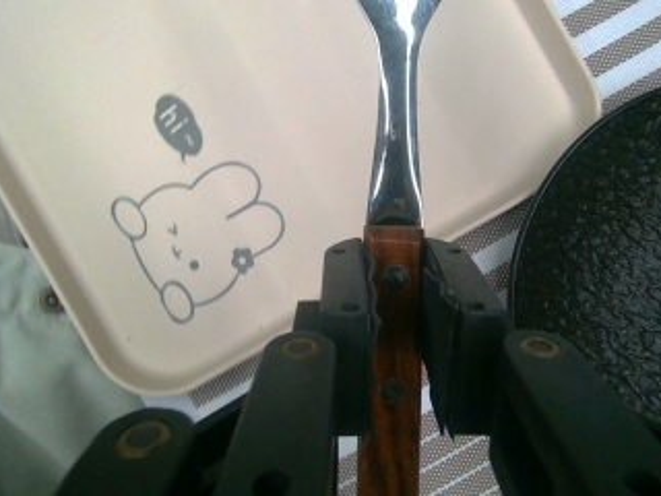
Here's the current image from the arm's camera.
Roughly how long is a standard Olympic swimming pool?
50 metres
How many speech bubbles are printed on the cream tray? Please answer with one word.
One
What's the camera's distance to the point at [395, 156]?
101 mm.
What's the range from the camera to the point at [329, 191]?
221 mm.
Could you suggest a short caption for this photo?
A robot gripper holds a wooden-handled utensil above a cream tray with a cute cartoon drawing.
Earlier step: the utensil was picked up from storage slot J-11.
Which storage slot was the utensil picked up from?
It was picked up from storage slot J-11.
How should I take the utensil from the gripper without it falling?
Hold the wooden handle firmly before opening the gripper's jaws, then lift it away gently.
